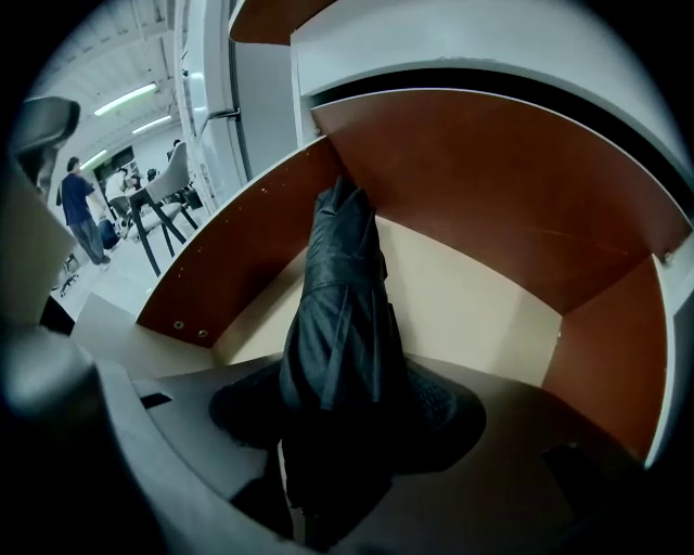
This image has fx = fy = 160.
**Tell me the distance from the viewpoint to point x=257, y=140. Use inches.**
10.0 inches

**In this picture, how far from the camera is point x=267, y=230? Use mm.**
159 millimeters

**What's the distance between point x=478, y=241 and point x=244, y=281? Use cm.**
24.0 centimeters

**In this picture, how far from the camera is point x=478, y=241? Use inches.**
4.9 inches

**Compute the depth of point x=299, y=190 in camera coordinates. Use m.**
0.160 meters

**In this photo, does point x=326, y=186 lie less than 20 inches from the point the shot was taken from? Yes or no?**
yes

